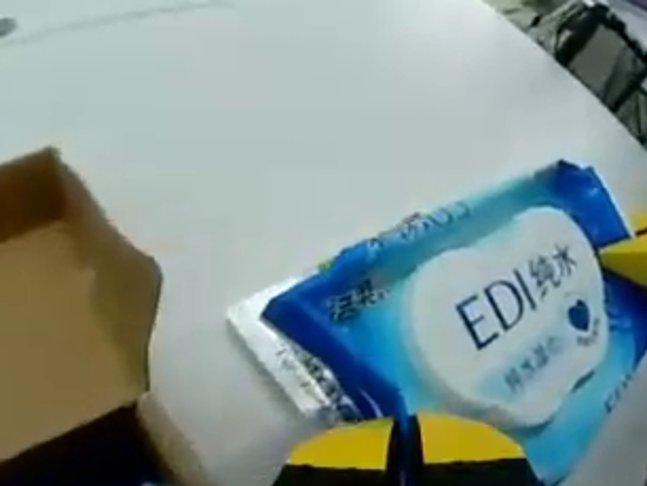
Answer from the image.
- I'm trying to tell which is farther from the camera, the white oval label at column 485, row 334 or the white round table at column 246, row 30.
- The white round table
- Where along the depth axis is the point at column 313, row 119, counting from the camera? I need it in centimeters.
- 33.9 cm
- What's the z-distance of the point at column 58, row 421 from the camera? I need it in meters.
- 0.107 m
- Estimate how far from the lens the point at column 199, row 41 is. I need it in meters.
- 0.361 m
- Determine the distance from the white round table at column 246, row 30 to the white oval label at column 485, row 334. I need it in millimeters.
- 365 mm
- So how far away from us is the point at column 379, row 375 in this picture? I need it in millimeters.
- 119 mm
